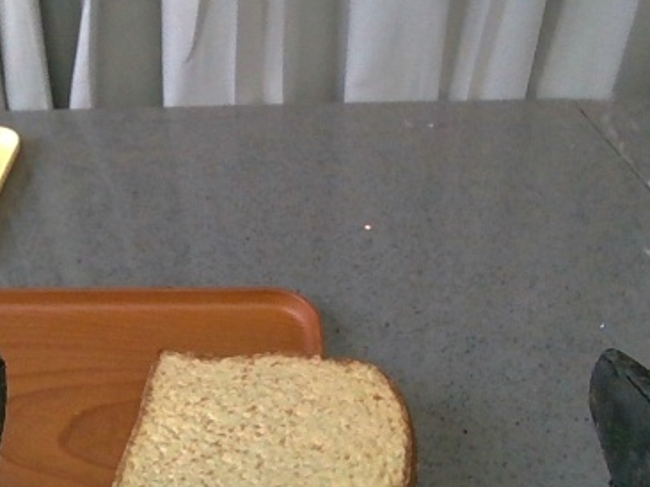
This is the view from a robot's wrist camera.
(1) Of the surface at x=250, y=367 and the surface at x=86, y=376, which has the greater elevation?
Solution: the surface at x=250, y=367
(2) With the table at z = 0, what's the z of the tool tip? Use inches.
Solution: 9.5 inches
